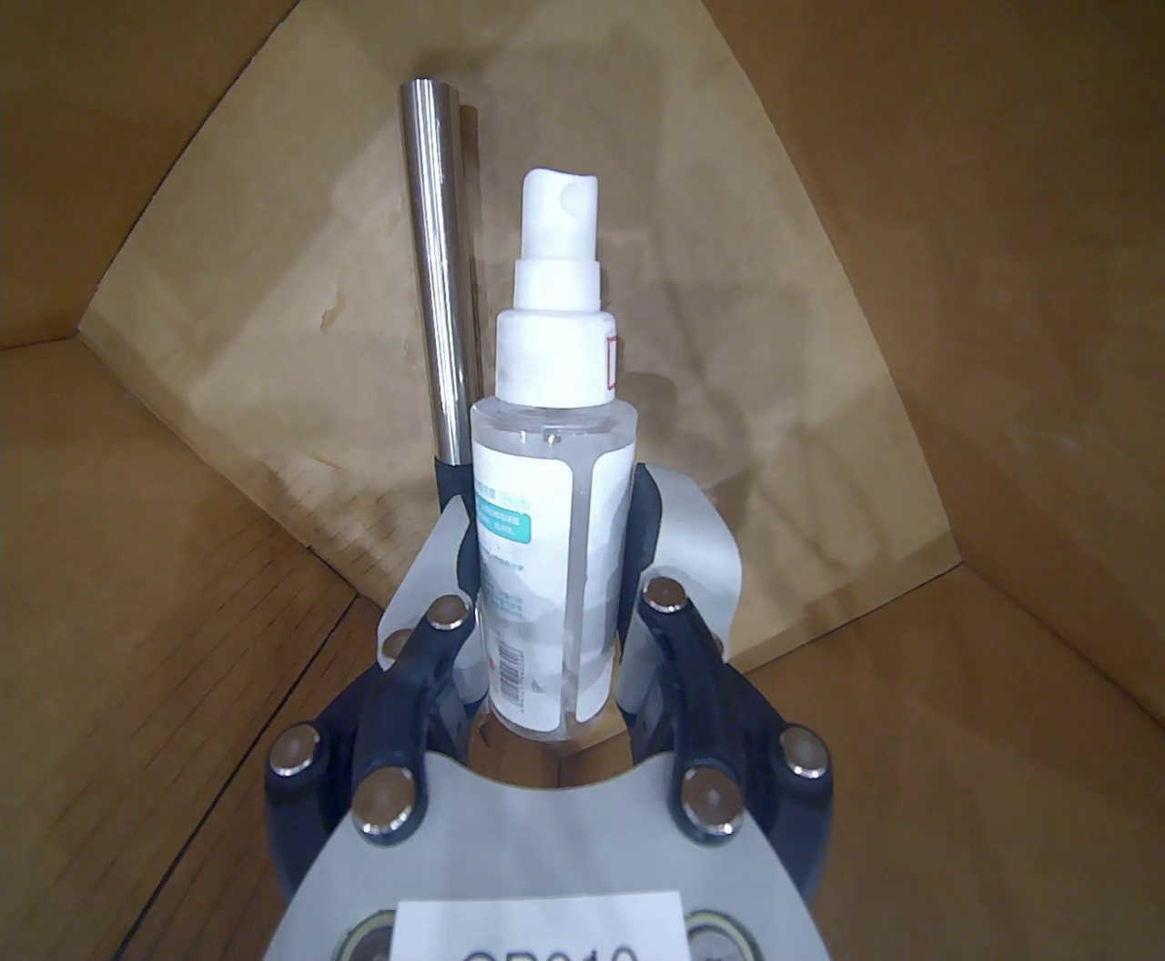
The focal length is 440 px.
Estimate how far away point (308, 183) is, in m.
0.13
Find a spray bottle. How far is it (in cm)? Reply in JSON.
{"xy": [551, 427], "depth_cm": 8.8}
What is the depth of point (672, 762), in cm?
6.3
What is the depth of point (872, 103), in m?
0.08
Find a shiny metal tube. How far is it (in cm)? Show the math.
Position in the image: (442, 271)
Endpoints: (427, 78), (464, 465)
Size in the image = sqrt((464 - 427)^2 + (465 - 78)^2) = 389 px
Real size ≈ 11.1 cm
Distance = focal length * real size / size in the image = 440 * 11.1 / 389 = 12.6 cm
